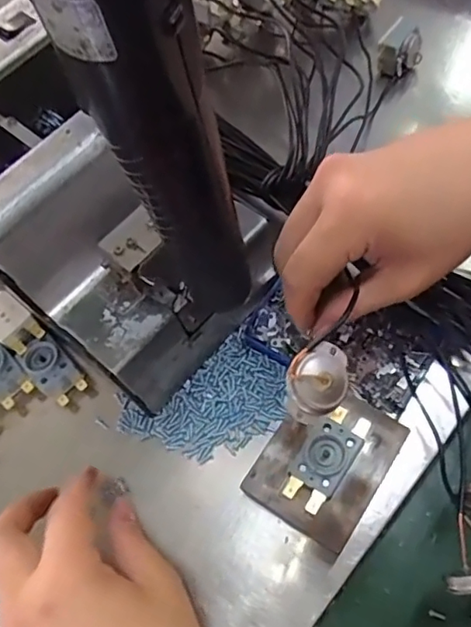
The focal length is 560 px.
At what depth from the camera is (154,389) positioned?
0.328 meters

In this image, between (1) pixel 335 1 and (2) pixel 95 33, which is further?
(1) pixel 335 1

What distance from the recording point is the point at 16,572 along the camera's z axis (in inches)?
10.32

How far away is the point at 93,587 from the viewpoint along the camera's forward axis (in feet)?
0.839

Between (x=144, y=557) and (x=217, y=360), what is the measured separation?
0.415ft

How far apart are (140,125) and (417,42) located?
0.355m

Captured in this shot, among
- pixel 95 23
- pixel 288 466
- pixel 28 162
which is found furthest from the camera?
pixel 288 466

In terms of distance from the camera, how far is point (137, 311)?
0.301 meters

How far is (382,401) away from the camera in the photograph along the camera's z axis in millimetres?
331

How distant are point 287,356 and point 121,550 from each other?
0.148 m

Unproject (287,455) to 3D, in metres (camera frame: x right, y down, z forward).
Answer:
(0.029, 0.080, 0.306)

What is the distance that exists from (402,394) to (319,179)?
0.150 metres

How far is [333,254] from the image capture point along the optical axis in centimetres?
24.4

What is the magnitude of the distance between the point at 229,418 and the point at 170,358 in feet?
0.186

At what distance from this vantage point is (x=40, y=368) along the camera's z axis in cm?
36.7

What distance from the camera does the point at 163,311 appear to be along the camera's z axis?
0.983 ft

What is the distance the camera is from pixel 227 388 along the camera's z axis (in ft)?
1.161

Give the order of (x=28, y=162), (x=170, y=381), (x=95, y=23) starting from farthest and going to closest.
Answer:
(x=170, y=381), (x=28, y=162), (x=95, y=23)

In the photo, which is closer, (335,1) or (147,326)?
(147,326)

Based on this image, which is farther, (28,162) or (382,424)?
(382,424)

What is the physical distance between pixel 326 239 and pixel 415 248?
0.042 meters

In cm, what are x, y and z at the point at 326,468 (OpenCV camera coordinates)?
(4.9, 8.3, 29.0)

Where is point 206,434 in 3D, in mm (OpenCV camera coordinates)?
(-17, 75, 344)
